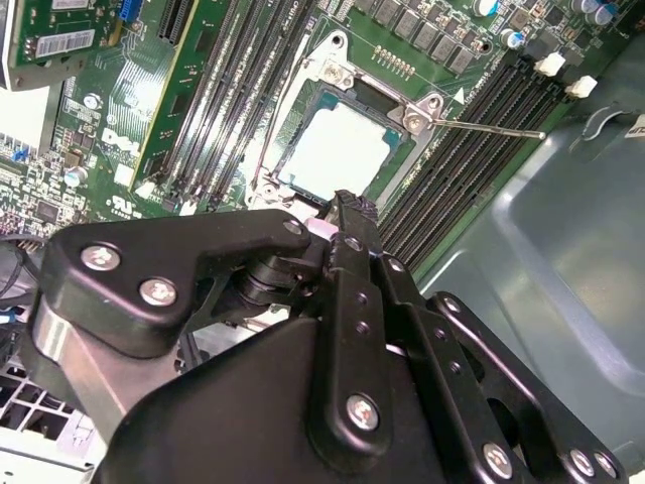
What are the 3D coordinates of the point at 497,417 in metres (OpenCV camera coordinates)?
(0.043, 0.044, 0.097)

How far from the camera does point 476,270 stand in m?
0.218

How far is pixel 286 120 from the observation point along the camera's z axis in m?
0.202

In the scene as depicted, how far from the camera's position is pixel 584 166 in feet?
0.611

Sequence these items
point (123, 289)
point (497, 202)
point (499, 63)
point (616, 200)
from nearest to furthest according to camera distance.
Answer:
point (123, 289)
point (616, 200)
point (499, 63)
point (497, 202)

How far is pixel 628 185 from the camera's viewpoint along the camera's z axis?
6.38 inches

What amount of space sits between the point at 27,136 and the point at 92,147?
29 mm

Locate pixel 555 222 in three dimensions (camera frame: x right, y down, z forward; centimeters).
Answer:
(11.1, -0.8, 18.8)

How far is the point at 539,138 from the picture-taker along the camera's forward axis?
20.8cm

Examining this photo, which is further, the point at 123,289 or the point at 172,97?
the point at 172,97

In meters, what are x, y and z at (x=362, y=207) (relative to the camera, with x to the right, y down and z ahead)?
(0.016, -0.013, 0.156)

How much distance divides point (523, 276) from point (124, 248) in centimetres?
17.5

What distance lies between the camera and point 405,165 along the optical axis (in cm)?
21.6

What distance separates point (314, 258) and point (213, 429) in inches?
2.59

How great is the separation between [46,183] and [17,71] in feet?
0.357

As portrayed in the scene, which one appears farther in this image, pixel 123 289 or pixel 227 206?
pixel 227 206

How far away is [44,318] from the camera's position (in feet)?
0.221

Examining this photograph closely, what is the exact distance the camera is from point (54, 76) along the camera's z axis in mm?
153

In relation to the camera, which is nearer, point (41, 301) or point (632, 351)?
point (41, 301)

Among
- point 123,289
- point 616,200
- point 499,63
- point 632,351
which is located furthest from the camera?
point 499,63

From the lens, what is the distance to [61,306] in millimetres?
64

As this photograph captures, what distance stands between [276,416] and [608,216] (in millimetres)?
167

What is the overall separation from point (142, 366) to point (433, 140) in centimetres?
18.4
